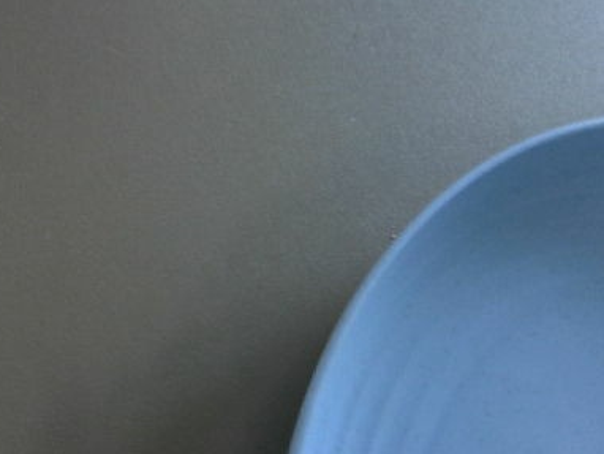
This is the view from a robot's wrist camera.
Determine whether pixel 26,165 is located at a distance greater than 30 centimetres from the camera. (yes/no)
No
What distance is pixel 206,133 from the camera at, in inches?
That's 7.3 inches.
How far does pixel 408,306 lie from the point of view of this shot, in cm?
Pixel 408,306 sits about 18.0 centimetres away.
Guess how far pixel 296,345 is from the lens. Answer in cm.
Pixel 296,345 sits about 18.3 centimetres away.
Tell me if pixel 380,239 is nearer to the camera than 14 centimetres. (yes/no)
No
